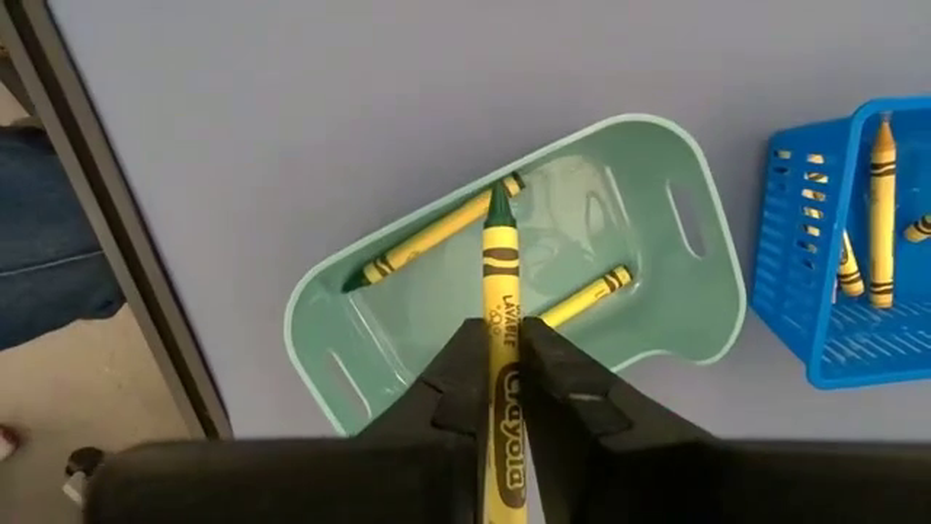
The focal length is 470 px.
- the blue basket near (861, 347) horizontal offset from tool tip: right: 17cm
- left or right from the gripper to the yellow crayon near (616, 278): right
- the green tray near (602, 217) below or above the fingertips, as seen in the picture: above
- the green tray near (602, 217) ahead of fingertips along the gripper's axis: 12cm
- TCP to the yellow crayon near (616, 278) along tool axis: 11cm
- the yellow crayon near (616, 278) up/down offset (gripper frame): down: 3cm
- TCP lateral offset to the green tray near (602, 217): right: 5cm
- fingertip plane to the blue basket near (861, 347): 9cm
